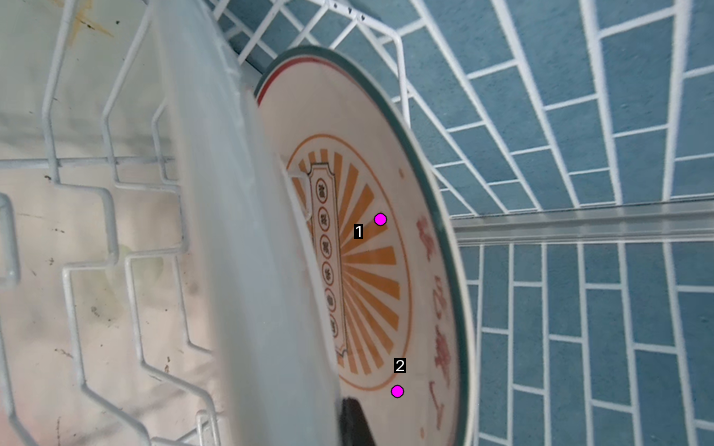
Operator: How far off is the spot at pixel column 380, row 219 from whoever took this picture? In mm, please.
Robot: About 142 millimetres
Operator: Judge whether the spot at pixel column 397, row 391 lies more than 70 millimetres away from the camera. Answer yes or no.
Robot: Yes
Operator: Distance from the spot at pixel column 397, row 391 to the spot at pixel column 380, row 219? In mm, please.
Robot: About 65 millimetres
